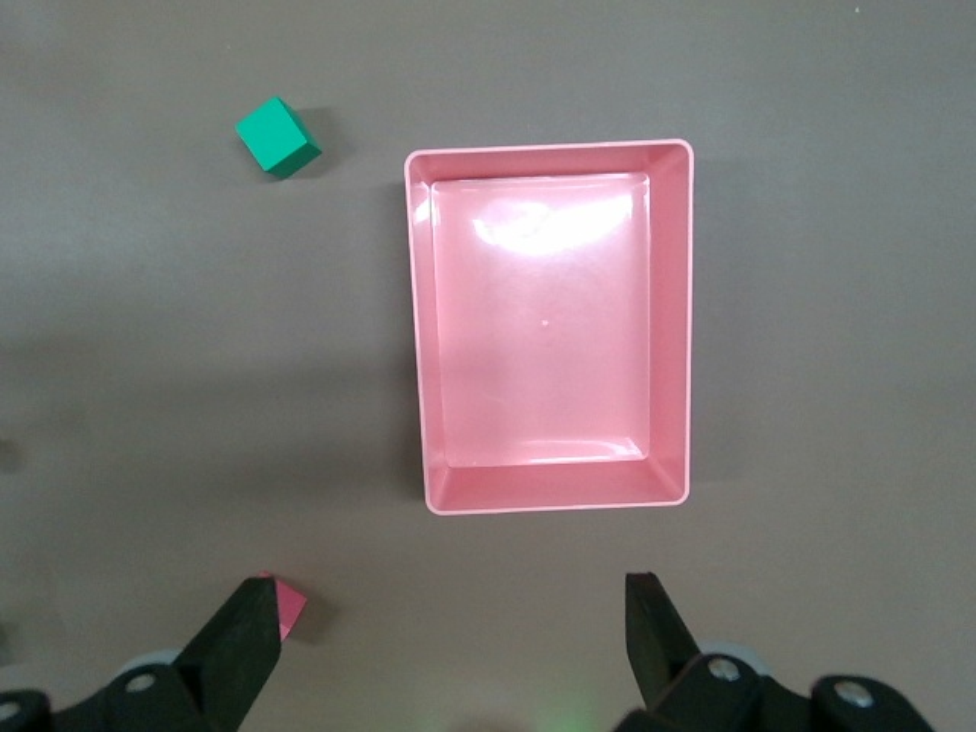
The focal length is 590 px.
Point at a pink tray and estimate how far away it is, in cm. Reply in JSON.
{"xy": [551, 252], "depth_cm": 60.2}
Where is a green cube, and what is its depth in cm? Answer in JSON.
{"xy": [276, 136], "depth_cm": 53.6}
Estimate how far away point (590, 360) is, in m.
0.62
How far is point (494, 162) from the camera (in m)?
0.54
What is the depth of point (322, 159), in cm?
58.7
